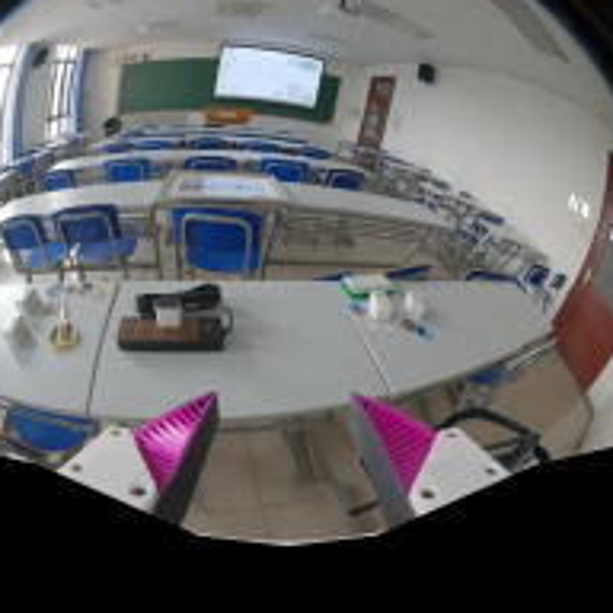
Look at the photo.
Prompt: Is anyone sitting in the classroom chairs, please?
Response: No, I don't see anyone sitting in the chairs.

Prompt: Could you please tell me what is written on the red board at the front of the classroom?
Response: The board at the front is actually green rather than red, and I can't make out any writing on it.

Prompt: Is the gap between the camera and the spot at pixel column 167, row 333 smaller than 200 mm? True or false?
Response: false

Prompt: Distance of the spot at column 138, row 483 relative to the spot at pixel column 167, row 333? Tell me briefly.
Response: About 497 mm, straight-line.

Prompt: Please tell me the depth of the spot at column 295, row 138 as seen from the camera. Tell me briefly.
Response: Approximately 3401 mm.

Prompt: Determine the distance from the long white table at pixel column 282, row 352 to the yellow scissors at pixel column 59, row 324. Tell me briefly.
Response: 542 mm or so.

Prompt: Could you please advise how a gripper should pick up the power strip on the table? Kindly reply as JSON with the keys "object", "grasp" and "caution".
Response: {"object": "power strip", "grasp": "close the jaws across its narrow width, clear of the plugged-in white adapter", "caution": "lift slowly so the attached black cable does not snag, and keep the jaws away from the sockets"}

